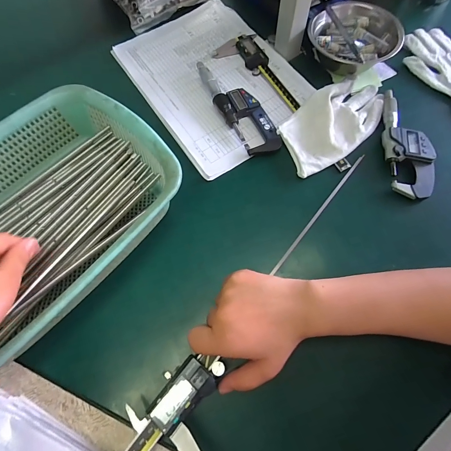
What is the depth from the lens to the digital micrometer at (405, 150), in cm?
37.9
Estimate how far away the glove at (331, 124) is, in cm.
39.1
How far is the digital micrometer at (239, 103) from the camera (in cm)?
41.6
